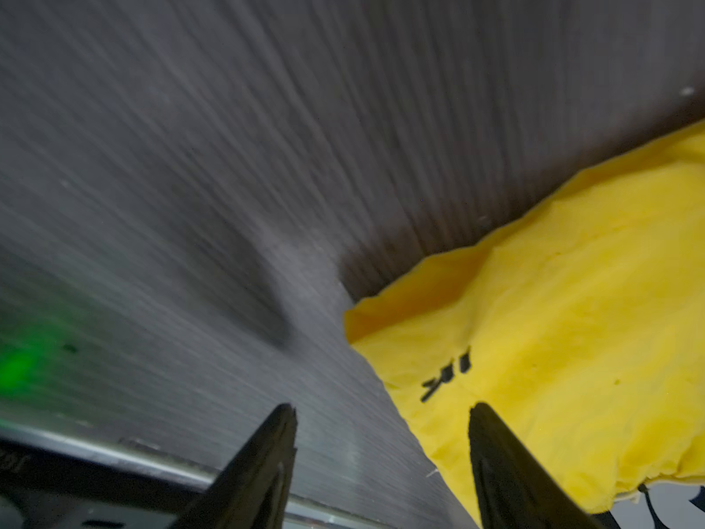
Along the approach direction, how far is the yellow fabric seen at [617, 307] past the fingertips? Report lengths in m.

0.041 meters

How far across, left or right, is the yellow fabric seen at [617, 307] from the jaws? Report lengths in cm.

right: 10.4 centimeters

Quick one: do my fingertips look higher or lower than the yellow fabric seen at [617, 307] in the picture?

lower

